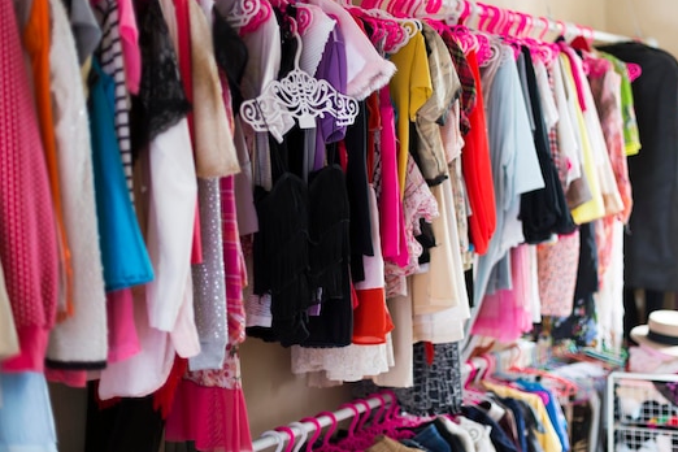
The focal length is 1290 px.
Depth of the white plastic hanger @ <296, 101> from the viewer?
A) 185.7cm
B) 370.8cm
B) 370.8cm
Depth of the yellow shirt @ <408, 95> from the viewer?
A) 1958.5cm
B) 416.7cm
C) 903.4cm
B) 416.7cm
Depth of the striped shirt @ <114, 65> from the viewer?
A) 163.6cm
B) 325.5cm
B) 325.5cm
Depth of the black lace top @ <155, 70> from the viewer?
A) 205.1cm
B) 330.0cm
B) 330.0cm
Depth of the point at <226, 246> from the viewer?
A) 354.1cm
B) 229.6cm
A) 354.1cm
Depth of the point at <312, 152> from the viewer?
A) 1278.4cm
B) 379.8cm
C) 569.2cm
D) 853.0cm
B) 379.8cm
